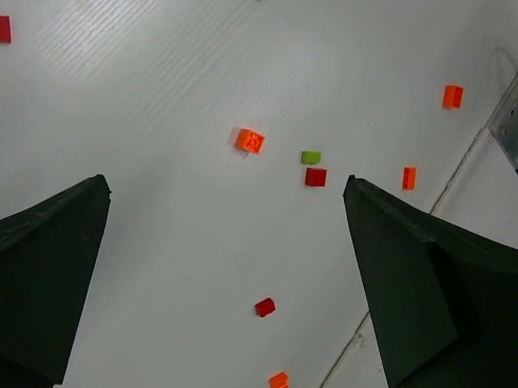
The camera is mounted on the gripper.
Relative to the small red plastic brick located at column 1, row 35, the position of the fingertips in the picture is lower.
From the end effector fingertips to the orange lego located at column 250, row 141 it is 185 millimeters.
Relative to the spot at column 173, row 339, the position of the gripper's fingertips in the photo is higher.
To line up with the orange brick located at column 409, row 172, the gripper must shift right.
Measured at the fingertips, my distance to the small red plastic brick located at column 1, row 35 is 194 millimeters.
